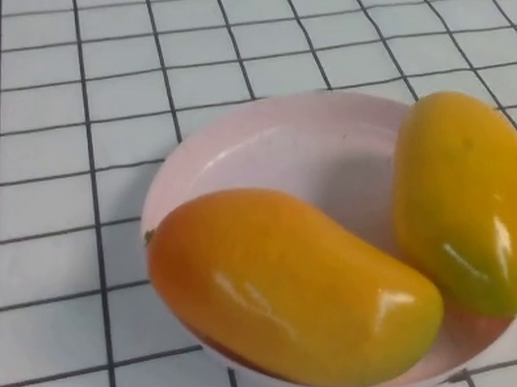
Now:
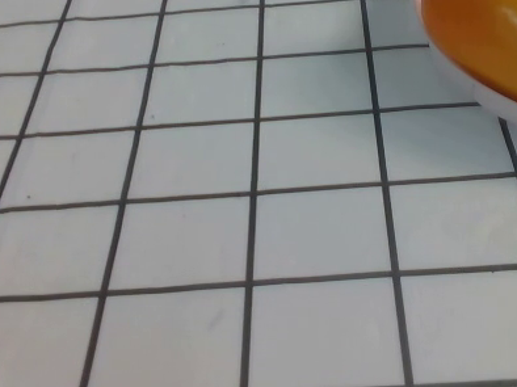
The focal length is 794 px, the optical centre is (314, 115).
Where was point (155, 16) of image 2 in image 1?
out of view
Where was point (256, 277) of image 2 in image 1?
out of view
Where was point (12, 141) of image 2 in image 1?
out of view
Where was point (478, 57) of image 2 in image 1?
[200, 316]
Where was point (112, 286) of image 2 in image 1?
out of view
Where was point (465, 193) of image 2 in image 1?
out of view
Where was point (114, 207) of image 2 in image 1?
out of view
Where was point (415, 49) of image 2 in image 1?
[149, 286]
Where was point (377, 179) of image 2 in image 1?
out of view
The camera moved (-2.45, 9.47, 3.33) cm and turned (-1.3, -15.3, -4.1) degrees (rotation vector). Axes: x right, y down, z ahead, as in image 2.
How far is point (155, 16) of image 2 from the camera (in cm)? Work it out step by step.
Match in image 1: out of view, so can't triangulate
Estimated depth ≈ 37.0 cm
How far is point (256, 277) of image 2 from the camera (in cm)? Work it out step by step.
Match in image 1: out of view, so can't triangulate
Estimated depth ≈ 25.7 cm
